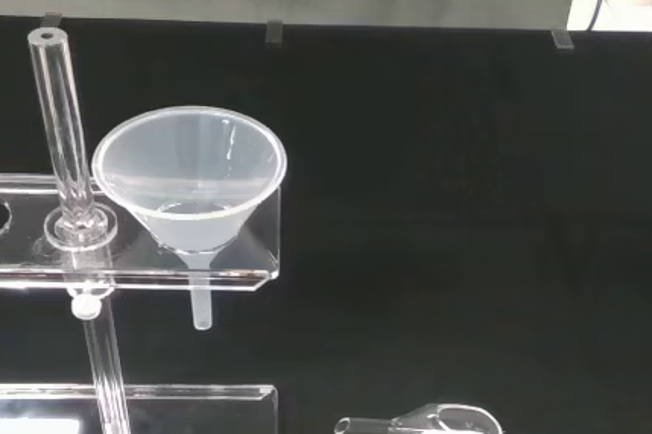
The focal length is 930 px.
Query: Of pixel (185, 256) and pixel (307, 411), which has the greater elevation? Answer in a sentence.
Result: Of pixel (185, 256) and pixel (307, 411), pixel (185, 256) is higher.
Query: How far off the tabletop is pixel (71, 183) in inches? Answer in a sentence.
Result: Relative to the tabletop, the height of pixel (71, 183) is 8.2 inches.
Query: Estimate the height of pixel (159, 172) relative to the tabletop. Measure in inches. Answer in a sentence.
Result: Relative to the tabletop, the height of pixel (159, 172) is 8.0 inches.
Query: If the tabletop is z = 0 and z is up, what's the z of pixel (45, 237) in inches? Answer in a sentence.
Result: Relative to the tabletop, the height of pixel (45, 237) is 7.2 inches.
